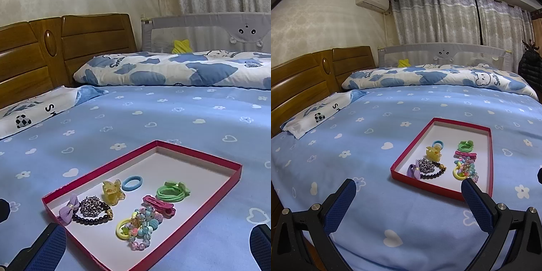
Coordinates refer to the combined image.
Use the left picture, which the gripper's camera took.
(1) Can you tell how far pixel (51, 140) is from the camera? Answer in a sentence.
Solution: The image puts pixel (51, 140) at a depth of 69 cm.
(2) Which one is closer up, pixel (103, 30) or pixel (40, 27)? Answer in a sentence.
Solution: Pixel (103, 30) and pixel (40, 27) differ in depth, and the closer of them is pixel (40, 27).
(3) The red tray at (189, 223) — depth? Answer in a sentence.
Solution: The depth at the red tray at (189, 223) is 26 cm.
